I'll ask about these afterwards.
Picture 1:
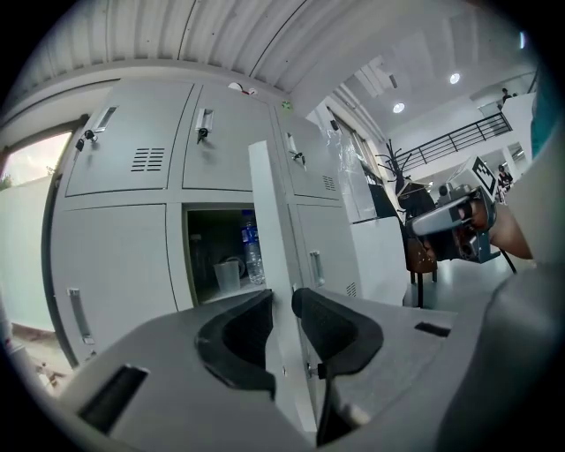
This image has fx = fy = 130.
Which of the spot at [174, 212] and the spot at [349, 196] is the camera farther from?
spot at [349, 196]

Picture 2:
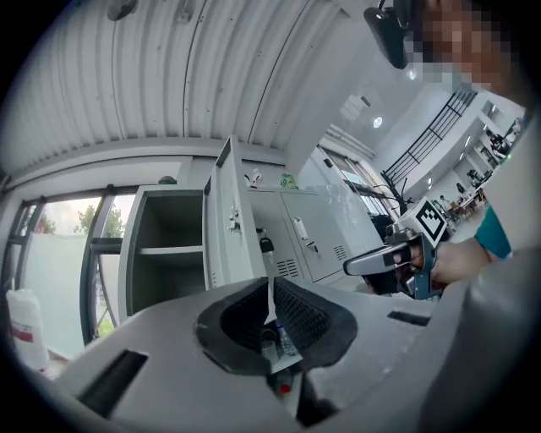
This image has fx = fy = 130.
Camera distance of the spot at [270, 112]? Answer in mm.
1156

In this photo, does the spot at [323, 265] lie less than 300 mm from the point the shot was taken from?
no

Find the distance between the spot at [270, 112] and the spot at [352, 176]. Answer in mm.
3277

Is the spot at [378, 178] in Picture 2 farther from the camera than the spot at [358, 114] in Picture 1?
yes

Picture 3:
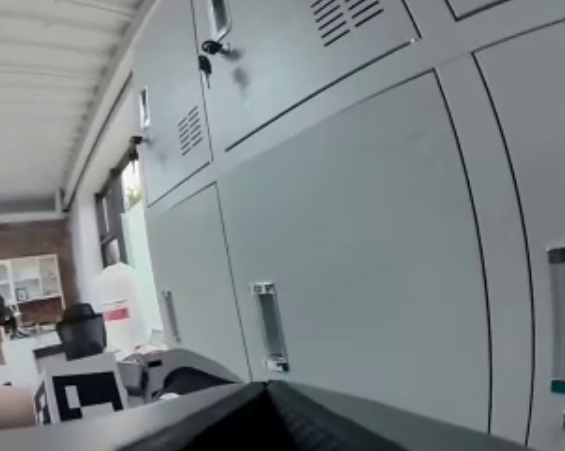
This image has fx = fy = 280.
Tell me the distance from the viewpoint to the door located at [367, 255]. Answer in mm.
243

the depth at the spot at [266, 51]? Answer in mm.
309

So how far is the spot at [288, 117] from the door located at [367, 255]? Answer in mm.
166

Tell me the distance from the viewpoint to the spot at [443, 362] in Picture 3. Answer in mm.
197

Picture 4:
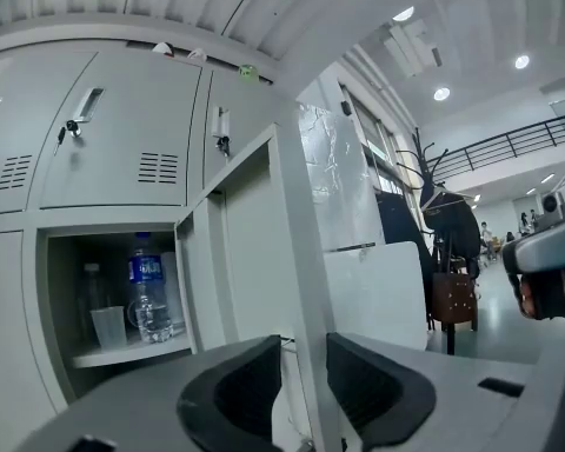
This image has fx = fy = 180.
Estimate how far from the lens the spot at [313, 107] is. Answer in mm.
705

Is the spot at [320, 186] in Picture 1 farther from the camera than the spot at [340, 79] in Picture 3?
yes

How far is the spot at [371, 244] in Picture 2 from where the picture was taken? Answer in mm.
675

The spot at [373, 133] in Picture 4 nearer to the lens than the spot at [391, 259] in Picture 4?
no

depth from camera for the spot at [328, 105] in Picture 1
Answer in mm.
2929

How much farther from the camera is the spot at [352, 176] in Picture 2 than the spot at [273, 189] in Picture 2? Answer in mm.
2764

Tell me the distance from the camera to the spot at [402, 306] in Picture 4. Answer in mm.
447

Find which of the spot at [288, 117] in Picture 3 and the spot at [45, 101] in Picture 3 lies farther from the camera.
spot at [45, 101] in Picture 3

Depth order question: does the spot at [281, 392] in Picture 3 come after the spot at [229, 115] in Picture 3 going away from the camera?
no

